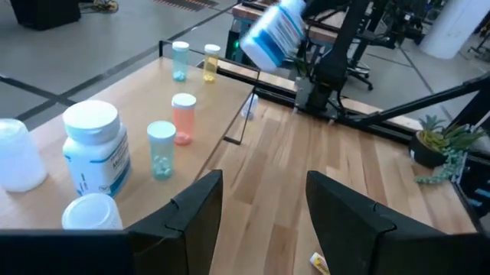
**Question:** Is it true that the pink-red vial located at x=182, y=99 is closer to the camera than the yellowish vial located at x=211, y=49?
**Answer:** Yes

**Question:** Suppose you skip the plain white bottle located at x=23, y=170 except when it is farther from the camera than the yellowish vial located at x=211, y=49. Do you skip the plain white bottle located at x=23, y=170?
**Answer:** Yes

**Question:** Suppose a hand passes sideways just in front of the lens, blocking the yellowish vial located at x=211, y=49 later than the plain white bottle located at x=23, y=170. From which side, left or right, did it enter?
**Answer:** Left

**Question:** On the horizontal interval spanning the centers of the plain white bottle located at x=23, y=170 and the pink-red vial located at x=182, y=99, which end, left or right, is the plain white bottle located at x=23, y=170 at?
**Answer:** Left

